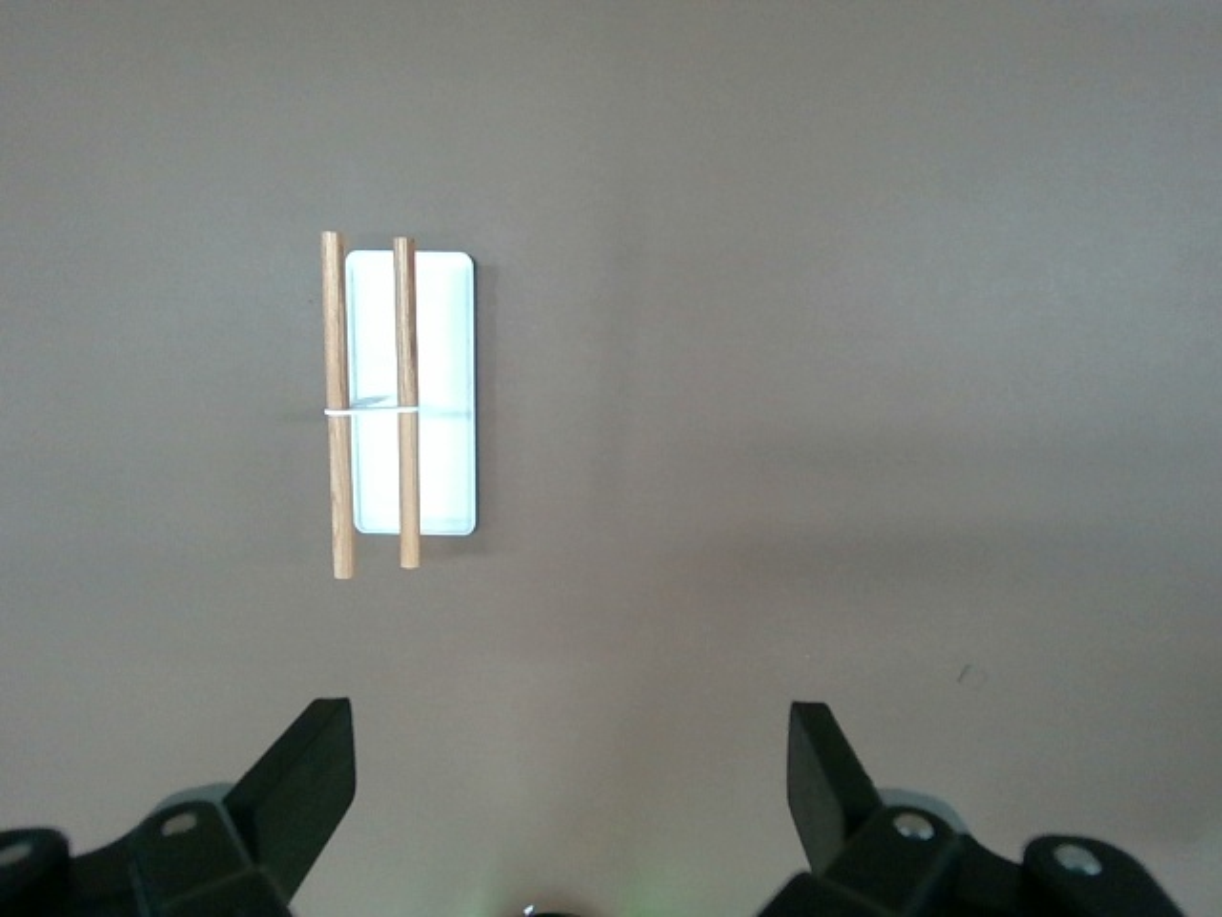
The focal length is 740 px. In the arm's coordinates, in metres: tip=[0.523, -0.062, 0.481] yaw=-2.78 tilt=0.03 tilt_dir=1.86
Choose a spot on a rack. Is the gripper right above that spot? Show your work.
Rack: pixel (405, 394)
Spot straight below the gripper: (606, 475)
Gap right in the picture ≈ -0.149 m
Gap up in the picture ≈ 0.075 m
Picture right, in the arm's axes = (cos(yaw), sin(yaw)) = (cos(-2.78), sin(-2.78)) = (-0.935, -0.354)
Picture up, in the arm's axes = (-sin(yaw), cos(yaw)) = (0.354, -0.935)
Move = gap right × picture right + gap up × picture up = -0.149 × (-0.935, -0.354) + 0.075 × (0.354, -0.935) = (0.166, -0.017) m
Target = tip + move = (0.523, -0.062) + (0.166, -0.017) = (0.689, -0.079) m
Distance to move = √(0.166² + (-0.017)²) = 0.167 m
Lined up (within 0.02 m)? 0.167 ≥ 0.02, so no
